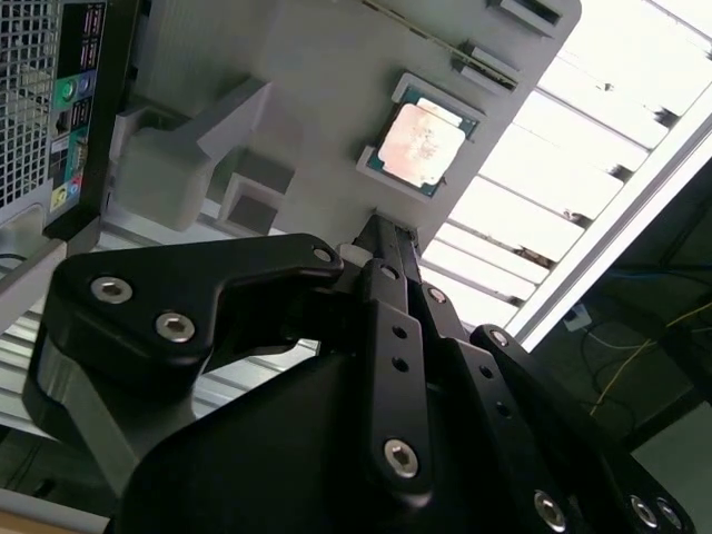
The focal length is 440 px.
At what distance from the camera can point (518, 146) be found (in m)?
0.284

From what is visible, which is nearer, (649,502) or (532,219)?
(649,502)

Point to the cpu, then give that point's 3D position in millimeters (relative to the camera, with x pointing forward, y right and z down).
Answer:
[426, 142], at (265, 44, -73)

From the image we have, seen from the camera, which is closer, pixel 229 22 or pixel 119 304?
pixel 119 304

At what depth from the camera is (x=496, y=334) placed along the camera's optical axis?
11.8 centimetres

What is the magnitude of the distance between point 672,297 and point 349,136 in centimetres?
138.8

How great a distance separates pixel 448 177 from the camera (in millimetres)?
291

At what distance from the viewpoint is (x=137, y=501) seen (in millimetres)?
51

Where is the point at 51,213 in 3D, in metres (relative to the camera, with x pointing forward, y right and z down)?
(0.270, -0.188, -0.032)

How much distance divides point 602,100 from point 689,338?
1.444 meters

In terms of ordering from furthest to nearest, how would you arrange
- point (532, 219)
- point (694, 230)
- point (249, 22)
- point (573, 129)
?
point (694, 230)
point (532, 219)
point (573, 129)
point (249, 22)

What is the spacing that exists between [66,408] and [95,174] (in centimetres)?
25.9

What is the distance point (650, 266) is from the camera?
120.8cm

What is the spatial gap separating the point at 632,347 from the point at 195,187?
159.1 centimetres

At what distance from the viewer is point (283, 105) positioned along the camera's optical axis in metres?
0.271

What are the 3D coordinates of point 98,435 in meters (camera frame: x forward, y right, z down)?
(0.067, -0.040, 0.026)

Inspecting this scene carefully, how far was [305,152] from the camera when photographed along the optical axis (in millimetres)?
287

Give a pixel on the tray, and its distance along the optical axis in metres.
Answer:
[323, 89], 0.265 metres

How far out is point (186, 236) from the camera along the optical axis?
33.1 cm
